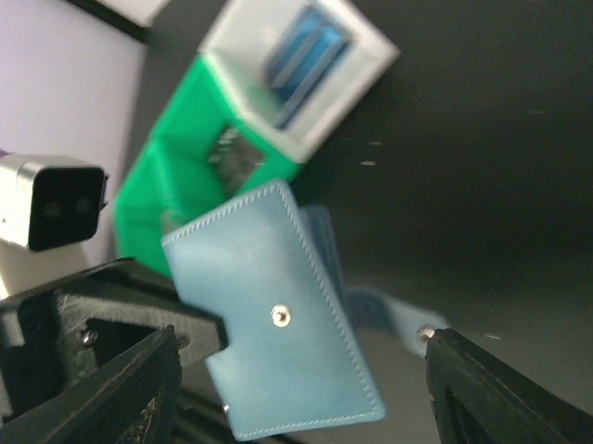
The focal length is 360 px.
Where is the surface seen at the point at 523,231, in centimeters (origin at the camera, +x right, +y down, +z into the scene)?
(13.8, 0.5, 21.5)

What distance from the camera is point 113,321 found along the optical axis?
181mm

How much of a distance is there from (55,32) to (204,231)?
819 millimetres

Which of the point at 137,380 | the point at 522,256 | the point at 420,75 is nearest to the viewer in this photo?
the point at 137,380

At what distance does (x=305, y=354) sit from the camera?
15.3cm

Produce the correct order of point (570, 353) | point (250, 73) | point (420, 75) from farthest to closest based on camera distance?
1. point (250, 73)
2. point (420, 75)
3. point (570, 353)

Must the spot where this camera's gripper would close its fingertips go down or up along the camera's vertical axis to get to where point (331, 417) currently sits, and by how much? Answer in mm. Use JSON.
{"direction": "down", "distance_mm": 49}

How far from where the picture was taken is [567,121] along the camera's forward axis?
21.0cm

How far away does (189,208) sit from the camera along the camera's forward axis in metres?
0.37

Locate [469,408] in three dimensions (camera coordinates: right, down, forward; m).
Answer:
(0.036, 0.038, 0.074)

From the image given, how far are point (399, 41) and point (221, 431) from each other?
1.324 feet

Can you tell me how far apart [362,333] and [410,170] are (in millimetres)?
130

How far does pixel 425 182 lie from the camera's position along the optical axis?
0.27m

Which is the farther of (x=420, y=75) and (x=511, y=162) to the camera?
(x=420, y=75)

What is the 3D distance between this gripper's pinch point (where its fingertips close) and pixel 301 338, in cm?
5.9

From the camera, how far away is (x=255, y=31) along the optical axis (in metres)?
0.39

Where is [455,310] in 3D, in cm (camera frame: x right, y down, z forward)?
(10.5, 5.7, 23.4)

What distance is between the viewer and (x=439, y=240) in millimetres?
250

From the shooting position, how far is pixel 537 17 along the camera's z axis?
23.2cm

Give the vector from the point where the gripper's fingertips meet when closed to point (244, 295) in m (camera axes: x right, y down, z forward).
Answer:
(-0.024, -0.001, 0.065)

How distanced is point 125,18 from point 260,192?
34.65 inches

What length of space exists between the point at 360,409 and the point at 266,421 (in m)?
0.05

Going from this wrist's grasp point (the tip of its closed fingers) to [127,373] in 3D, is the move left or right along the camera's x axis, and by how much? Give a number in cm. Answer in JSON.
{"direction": "left", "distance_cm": 3.4}

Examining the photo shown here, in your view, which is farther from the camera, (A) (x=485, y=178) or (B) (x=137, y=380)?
(A) (x=485, y=178)

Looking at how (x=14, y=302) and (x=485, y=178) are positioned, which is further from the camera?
(x=485, y=178)

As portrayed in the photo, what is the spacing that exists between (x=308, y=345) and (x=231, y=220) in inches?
2.47

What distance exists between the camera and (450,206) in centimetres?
24.9
